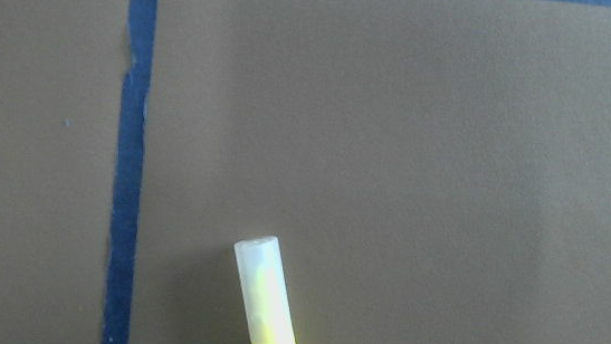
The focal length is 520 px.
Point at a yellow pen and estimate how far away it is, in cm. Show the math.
Location: (257, 254)
Endpoints: (251, 343), (293, 336)
Size in pixels = √((293 - 251)² + (343 - 336)²) = 43 px
True size ≈ 1.5 cm
Distance = focal length × true size / size in pixels = 520 × 1.5 / 43 = 18.1 cm
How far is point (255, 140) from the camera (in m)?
0.188
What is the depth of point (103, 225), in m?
0.188
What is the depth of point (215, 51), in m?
0.187
